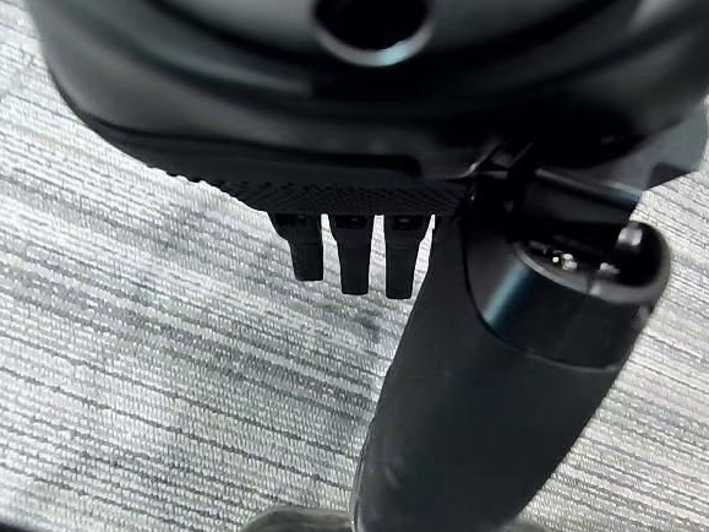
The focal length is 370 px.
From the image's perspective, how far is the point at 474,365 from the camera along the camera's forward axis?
0.062 m

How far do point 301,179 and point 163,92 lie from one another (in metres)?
0.024

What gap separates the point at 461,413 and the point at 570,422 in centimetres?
1.9

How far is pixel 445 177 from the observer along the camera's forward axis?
60 millimetres

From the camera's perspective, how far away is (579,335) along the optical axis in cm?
5.4

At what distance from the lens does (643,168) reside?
0.167 ft

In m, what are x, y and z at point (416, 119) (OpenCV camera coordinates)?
(0.009, -0.020, 0.052)

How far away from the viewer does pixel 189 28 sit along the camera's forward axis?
46 millimetres

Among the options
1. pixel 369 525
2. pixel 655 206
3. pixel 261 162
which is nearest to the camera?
pixel 261 162

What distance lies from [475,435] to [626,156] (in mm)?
54

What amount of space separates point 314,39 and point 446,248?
40 millimetres

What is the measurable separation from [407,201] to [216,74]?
0.130 ft

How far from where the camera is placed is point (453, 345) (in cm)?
6.5

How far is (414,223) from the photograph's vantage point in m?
0.118

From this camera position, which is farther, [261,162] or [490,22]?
[261,162]

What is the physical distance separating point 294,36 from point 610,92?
0.040m

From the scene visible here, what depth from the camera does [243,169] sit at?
0.066 meters

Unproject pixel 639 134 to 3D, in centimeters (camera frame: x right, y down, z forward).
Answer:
(4.0, -1.8, 4.9)

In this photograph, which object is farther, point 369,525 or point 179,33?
point 369,525

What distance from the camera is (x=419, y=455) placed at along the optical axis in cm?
7.8

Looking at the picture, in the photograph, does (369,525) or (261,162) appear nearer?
(261,162)

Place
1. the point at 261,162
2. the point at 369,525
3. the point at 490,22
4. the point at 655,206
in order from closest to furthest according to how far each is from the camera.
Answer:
the point at 490,22 < the point at 261,162 < the point at 369,525 < the point at 655,206

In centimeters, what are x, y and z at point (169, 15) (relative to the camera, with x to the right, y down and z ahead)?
(-2.1, -2.9, 4.5)
